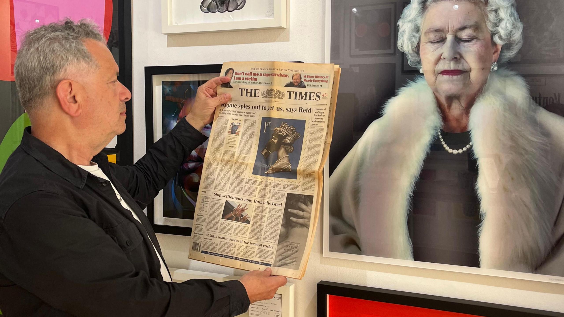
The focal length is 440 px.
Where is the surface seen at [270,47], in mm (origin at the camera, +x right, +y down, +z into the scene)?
(-31, -294, 1162)

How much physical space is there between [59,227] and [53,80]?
11.1 inches

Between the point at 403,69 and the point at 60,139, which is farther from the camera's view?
the point at 403,69

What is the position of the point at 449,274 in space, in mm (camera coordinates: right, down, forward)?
(394, 273, 1035)

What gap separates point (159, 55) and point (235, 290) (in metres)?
0.75

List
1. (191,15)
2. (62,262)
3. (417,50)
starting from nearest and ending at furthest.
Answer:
(62,262) → (417,50) → (191,15)

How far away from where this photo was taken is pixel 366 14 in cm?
105

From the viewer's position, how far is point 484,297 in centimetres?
101

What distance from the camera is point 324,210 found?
3.69 feet

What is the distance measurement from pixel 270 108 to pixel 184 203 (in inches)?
16.8

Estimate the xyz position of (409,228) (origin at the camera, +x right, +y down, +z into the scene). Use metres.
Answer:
(0.31, 0.17, 1.05)

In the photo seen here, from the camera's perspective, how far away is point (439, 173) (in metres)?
1.02

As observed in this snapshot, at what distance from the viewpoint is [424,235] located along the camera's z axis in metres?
1.04

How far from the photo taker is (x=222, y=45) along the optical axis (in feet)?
3.97

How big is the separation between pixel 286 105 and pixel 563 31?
0.60 meters

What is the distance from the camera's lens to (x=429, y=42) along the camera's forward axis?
1.01 meters

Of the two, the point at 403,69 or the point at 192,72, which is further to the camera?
the point at 192,72

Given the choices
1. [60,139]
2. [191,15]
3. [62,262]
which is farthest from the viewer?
[191,15]

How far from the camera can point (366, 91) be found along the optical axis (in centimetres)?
107

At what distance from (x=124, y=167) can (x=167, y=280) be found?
0.32 m

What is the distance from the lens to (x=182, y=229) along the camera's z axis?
4.17 feet

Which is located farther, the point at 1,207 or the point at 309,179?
the point at 309,179

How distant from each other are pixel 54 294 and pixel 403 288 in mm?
763
